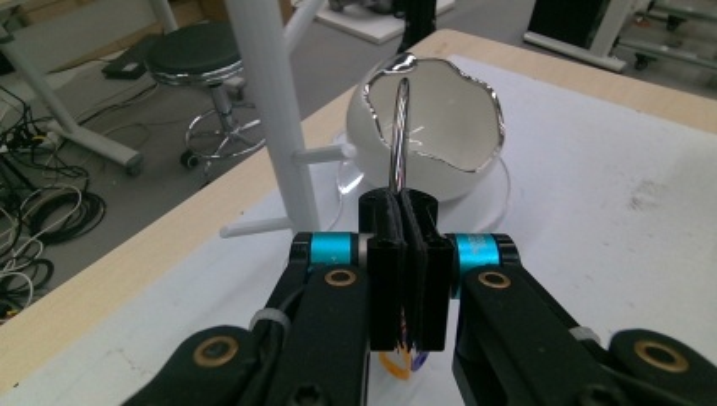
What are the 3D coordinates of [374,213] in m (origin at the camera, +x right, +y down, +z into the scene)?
(0.005, 0.003, 0.108)

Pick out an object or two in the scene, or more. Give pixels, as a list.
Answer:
- tags (403, 362)
- metal key ring (399, 127)

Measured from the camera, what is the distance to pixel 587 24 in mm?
1704

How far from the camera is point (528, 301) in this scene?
0.213 ft

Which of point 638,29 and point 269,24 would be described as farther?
point 638,29

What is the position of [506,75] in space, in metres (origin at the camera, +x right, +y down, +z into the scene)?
(0.204, -0.177, 0.506)

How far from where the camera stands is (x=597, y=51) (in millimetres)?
1721

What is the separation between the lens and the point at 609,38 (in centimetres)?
166.4

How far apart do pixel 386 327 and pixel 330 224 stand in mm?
243

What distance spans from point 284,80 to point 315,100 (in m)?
1.575

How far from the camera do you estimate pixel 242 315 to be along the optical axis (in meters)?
0.283

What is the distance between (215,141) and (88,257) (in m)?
0.608

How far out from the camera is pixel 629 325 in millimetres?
266

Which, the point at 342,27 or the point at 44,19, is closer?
the point at 44,19

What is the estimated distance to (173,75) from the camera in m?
0.968

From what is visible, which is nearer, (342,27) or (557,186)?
(557,186)

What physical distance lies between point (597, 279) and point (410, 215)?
0.269 metres

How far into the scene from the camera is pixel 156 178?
1.368 m
